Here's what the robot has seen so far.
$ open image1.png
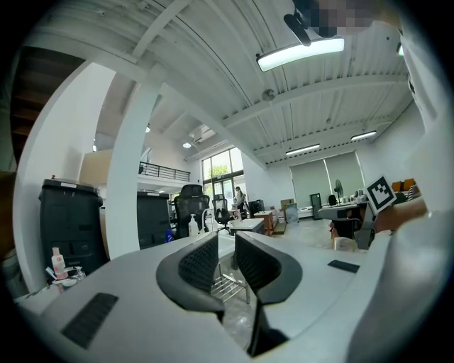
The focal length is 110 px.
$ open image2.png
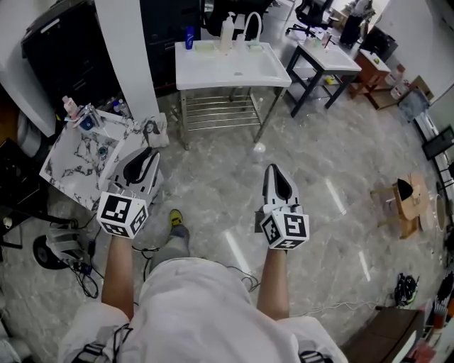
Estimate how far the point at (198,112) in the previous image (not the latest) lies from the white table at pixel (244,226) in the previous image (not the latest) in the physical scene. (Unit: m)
around 2.0 m
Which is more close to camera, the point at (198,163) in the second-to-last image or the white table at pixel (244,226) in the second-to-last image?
the white table at pixel (244,226) in the second-to-last image
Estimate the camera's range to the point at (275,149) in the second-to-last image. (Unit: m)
around 3.4 m
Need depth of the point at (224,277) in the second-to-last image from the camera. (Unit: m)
around 1.1 m
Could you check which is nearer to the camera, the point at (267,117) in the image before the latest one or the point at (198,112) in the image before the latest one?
the point at (198,112) in the image before the latest one
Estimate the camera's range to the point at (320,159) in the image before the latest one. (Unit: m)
around 4.2 m
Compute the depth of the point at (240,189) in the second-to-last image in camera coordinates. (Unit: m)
around 4.4 m
